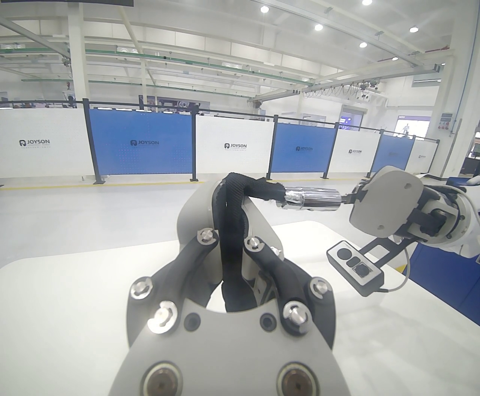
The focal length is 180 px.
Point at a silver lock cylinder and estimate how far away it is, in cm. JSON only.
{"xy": [315, 198], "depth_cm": 14.3}
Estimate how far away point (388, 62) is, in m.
4.147
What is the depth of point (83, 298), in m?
0.346
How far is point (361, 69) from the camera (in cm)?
456.0
